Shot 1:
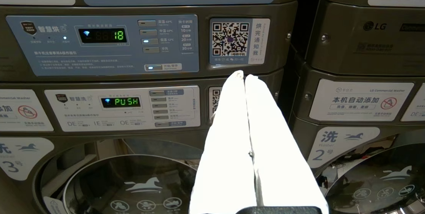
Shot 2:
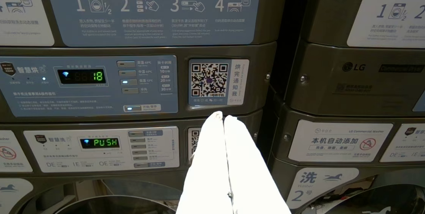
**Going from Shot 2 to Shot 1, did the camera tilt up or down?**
down

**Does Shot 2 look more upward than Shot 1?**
yes

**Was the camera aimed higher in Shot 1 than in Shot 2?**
no

